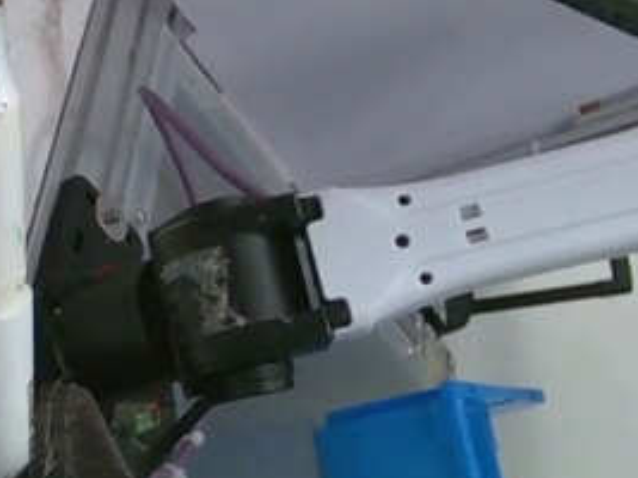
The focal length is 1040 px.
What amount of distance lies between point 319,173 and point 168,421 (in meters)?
0.362

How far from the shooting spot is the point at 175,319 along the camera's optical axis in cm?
46.8

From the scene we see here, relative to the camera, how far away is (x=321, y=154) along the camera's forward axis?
87.4 centimetres

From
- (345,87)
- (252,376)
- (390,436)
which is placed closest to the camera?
(252,376)

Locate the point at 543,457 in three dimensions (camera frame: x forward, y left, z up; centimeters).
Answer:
(263.2, -50.9, -51.9)

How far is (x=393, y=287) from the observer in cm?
46.1

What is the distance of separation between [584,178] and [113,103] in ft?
0.987

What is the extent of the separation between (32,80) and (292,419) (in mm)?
317

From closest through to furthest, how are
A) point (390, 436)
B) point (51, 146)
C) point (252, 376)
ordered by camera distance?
point (252, 376) < point (51, 146) < point (390, 436)

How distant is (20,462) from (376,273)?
1.190 feet

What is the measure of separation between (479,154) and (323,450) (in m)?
0.273

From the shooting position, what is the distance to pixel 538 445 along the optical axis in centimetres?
265.1

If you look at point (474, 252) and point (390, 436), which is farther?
point (390, 436)

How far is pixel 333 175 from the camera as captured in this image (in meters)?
0.895

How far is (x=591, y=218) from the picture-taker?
464 mm

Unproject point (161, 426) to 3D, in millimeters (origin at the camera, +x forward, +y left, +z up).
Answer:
(567, 87, -103)

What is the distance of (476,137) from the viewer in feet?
2.836

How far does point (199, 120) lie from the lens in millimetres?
749

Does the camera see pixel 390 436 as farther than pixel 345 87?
No

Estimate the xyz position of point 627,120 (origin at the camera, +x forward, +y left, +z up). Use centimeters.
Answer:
(80.7, -20.8, 8.2)

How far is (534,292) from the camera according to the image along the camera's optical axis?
2177 millimetres

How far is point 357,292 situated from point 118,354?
0.120 m

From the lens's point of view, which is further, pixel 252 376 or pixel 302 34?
pixel 302 34
